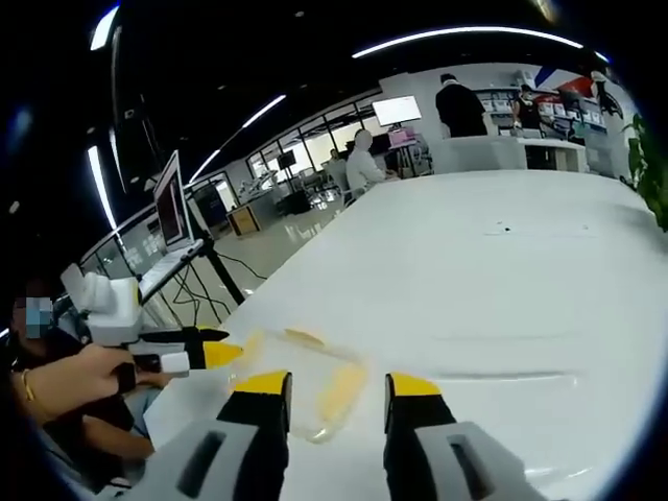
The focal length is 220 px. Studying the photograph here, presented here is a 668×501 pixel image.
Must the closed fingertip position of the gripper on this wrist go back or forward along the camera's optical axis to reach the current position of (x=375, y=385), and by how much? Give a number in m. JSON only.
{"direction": "forward", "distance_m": 0.066}

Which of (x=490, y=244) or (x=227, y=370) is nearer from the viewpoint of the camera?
(x=227, y=370)

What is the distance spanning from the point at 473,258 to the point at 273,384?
1.076ft

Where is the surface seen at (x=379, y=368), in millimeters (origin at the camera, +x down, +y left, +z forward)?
(109, -45, 210)

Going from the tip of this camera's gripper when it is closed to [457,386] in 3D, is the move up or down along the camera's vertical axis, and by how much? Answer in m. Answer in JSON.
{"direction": "down", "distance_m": 0.056}

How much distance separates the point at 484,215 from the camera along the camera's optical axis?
39.0 centimetres

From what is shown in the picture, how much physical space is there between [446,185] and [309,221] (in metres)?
3.051

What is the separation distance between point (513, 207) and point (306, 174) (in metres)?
5.221

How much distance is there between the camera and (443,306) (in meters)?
0.247

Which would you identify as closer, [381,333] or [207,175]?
[381,333]

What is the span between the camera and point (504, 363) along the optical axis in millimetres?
149

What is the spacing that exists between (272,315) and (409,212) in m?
0.415

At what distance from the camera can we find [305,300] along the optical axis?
14.57 inches

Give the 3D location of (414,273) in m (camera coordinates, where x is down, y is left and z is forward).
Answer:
(0.013, -0.121, 0.322)

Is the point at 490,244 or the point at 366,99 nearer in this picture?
the point at 490,244

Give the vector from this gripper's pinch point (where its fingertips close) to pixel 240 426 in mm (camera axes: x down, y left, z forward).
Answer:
(-1, 44, -73)

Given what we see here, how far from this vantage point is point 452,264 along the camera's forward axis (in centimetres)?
30.5

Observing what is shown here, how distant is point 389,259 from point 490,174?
0.616 metres

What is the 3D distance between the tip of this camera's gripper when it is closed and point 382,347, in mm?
119

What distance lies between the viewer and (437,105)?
1.665 meters

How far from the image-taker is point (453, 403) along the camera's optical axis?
0.145 metres

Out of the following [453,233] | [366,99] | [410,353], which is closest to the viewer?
[410,353]

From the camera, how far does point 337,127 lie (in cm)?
449.9

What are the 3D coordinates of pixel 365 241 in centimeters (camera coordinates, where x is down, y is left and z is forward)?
(-5.3, -6.6, 48.2)

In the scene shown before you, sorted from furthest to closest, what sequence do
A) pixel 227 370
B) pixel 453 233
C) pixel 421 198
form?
pixel 421 198, pixel 453 233, pixel 227 370

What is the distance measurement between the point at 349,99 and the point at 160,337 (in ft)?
18.092

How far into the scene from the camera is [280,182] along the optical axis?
486.4cm
